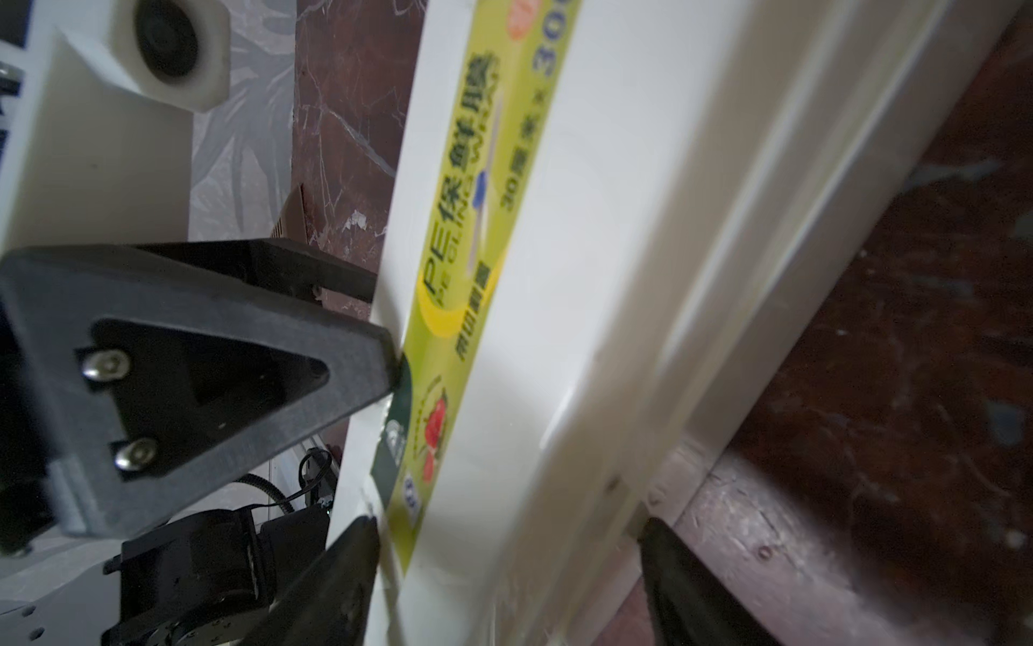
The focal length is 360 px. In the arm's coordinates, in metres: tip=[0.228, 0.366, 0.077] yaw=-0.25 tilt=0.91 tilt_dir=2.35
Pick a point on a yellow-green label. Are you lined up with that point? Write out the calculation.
Yellow-green label: at (522, 30)
Where the gripper would land if lowered vertically: (506, 532)
Gap right in the picture ~ 0.028 m
Gap up in the picture ~ 0.094 m
Picture right, in the arm's axes = (cos(yaw), sin(yaw)) = (cos(-0.25), sin(-0.25)) = (0.969, -0.247)
Picture up, in the arm's axes = (-sin(yaw), cos(yaw)) = (0.247, 0.969)
Move = gap right * picture right + gap up * picture up = 0.028 * (0.969, -0.247) + 0.094 * (0.247, 0.969) = (0.050, 0.084) m
New position = tip + move = (0.228, 0.366) + (0.050, 0.084) = (0.278, 0.450) m
Distance to move = sqrt(0.050**2 + 0.084**2) = 0.098 m
Lined up (within 0.02 m)? 0.098 >= 0.02, so no
